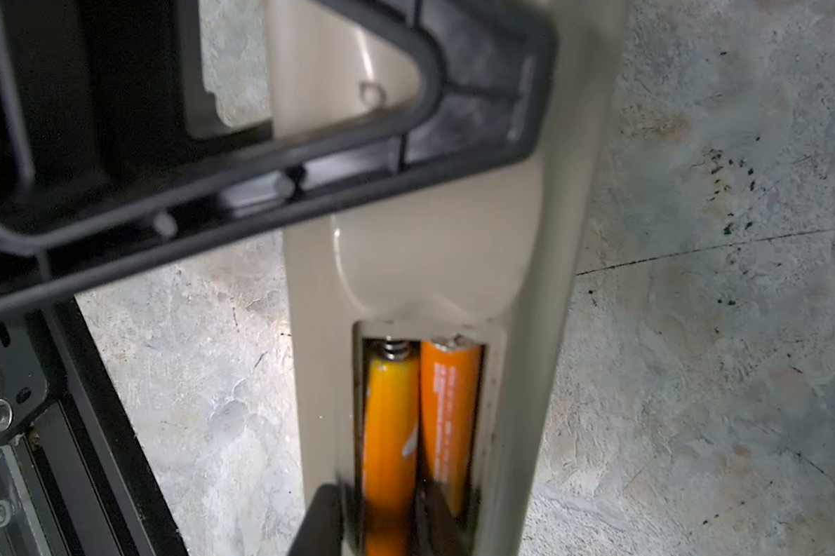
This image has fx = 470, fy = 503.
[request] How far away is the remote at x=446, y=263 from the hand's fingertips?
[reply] I'd put it at 5.4cm.
